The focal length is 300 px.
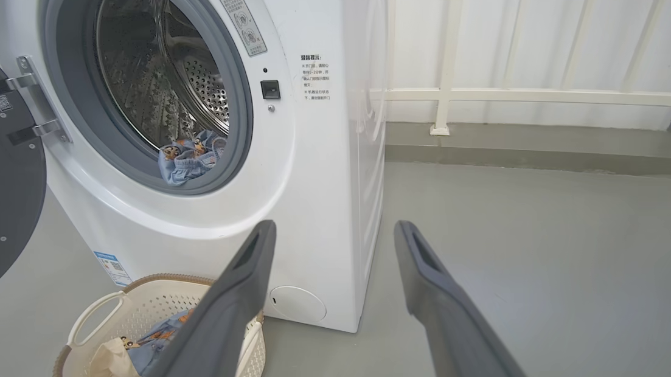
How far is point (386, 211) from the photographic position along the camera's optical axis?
2.964ft

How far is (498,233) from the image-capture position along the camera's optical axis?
2.601 feet

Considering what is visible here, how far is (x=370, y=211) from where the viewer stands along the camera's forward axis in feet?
1.913

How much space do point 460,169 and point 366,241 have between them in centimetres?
66.7

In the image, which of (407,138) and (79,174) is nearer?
(79,174)

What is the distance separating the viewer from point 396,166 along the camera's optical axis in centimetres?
113.8

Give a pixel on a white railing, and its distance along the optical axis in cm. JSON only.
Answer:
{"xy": [544, 93], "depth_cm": 100.6}

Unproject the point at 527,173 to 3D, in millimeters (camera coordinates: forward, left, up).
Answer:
(1036, -648, 50)

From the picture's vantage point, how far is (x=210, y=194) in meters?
0.466

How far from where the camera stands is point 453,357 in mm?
63

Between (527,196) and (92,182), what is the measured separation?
3.568 feet

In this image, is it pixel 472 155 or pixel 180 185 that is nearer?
pixel 180 185

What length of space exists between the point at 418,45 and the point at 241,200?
909 millimetres

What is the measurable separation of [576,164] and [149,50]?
4.248 feet

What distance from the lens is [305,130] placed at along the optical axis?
34.4 centimetres

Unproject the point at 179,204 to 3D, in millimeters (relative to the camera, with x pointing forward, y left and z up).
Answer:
(493, 260, -26)

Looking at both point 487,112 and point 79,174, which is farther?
point 487,112

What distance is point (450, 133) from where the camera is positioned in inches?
46.98
